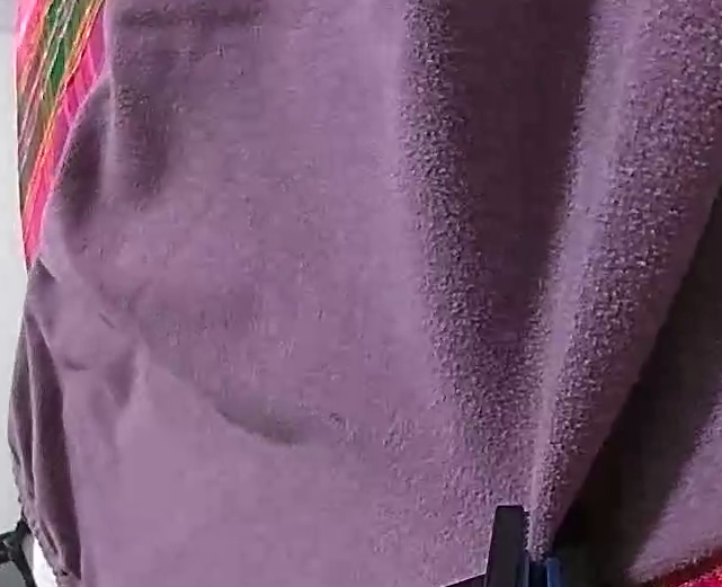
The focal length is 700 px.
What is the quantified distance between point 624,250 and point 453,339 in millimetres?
40

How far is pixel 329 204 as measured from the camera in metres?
0.17

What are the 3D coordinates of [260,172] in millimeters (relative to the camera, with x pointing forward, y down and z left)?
(191, -33, 29)

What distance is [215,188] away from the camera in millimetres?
207

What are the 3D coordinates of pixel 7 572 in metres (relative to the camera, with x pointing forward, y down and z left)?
(0.905, 0.399, 0.573)

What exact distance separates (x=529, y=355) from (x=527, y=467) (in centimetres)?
2.2

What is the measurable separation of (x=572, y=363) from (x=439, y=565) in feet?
0.21

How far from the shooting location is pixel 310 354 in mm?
175

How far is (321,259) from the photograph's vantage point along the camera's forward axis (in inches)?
6.73

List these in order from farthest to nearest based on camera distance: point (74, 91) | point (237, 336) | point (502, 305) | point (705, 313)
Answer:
point (74, 91), point (237, 336), point (502, 305), point (705, 313)

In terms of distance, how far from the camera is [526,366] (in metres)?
0.12

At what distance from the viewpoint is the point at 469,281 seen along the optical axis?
0.12 meters

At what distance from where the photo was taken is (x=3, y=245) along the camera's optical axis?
1.38m

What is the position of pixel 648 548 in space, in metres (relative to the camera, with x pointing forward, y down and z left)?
(0.105, 0.044, -0.048)

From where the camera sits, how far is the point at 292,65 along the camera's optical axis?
0.18 m

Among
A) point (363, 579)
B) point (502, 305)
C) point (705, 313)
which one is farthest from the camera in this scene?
point (363, 579)

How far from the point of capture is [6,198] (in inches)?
57.15

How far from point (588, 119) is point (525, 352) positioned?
43 millimetres

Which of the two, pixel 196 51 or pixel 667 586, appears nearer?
pixel 667 586

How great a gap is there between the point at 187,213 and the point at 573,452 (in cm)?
15.2

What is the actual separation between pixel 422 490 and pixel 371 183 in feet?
0.23

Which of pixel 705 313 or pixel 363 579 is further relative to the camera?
pixel 363 579
